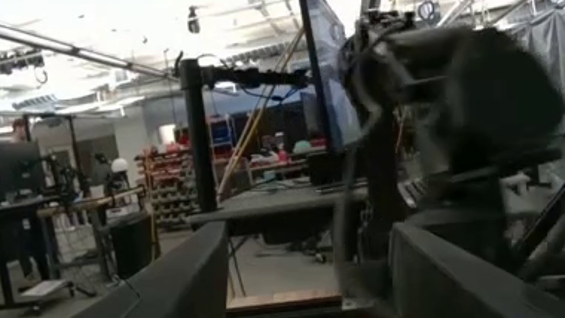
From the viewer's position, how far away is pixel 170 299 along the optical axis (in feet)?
0.228

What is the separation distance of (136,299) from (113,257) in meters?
4.048

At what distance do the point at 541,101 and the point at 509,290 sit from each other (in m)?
0.242

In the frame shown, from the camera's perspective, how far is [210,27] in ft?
16.408

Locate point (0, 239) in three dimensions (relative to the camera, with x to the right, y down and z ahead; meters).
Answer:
(-2.287, 0.658, 3.801)

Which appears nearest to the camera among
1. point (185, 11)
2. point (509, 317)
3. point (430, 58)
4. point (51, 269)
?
point (509, 317)

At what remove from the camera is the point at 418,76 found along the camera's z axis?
36.2cm

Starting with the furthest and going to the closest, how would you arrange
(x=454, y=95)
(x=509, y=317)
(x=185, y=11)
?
1. (x=185, y=11)
2. (x=454, y=95)
3. (x=509, y=317)

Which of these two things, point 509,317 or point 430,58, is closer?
point 509,317

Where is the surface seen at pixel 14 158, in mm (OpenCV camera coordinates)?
(-2486, -6, 4346)

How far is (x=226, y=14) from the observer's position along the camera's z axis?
4990 mm

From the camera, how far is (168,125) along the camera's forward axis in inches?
200.47

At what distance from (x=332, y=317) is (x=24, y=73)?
520.6cm

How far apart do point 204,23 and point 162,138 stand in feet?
4.230

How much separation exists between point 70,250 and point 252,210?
12.272ft

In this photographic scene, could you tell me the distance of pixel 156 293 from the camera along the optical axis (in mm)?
71

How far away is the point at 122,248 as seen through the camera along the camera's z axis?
3815 mm

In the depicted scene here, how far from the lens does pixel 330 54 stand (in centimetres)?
111.5

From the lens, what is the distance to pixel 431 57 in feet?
1.191

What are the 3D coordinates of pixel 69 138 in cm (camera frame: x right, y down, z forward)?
(-223.9, -21.0, 495.4)

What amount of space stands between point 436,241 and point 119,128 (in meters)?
5.260

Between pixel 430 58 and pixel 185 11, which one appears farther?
pixel 185 11

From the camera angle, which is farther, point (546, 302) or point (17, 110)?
point (17, 110)
